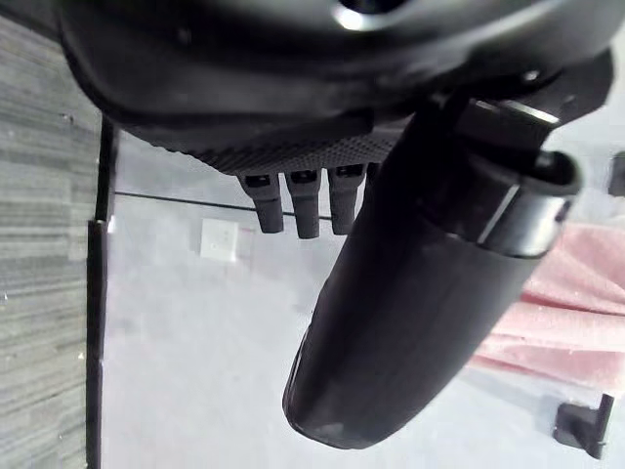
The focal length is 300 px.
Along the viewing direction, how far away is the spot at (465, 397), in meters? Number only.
0.436
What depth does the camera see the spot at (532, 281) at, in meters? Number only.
0.346
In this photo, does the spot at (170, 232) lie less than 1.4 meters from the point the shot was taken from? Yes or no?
yes
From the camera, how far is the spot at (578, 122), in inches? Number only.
15.5
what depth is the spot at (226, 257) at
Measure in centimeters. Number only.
60.5
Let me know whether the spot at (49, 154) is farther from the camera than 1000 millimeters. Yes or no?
no
